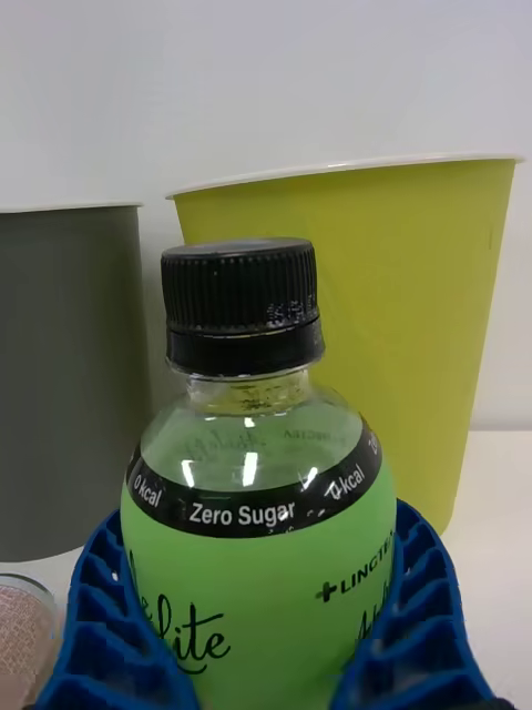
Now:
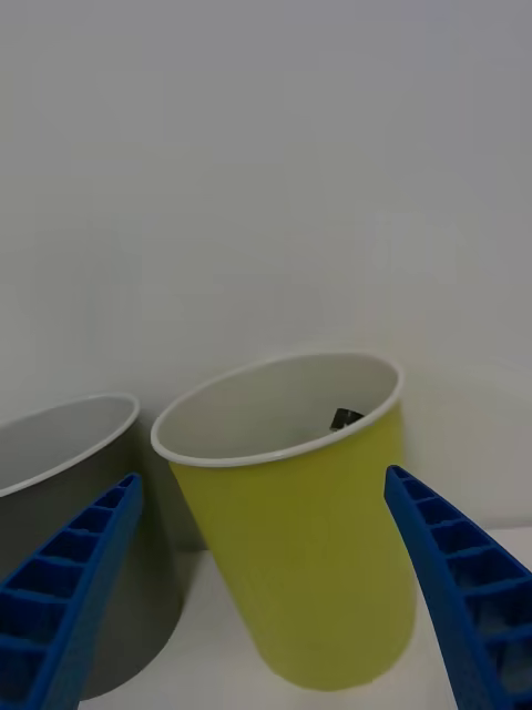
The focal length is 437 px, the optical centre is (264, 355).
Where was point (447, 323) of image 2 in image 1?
out of view
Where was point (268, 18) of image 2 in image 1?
out of view
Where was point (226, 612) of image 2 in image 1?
hidden
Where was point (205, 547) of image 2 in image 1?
hidden
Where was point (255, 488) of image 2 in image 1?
[336, 228]
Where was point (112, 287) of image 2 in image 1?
[128, 58]
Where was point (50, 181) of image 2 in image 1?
out of view
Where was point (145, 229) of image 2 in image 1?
out of view
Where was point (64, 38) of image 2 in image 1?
out of view
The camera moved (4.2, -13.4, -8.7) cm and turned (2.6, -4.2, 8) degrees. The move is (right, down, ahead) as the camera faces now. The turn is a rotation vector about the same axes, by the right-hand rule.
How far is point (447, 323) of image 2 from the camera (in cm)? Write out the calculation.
Same point in image 1: out of view, so can't triangulate
Depth ≈ 40.6 cm
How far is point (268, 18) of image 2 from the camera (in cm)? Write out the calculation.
Same point in image 1: out of view, so can't triangulate
Depth ≈ 35.4 cm
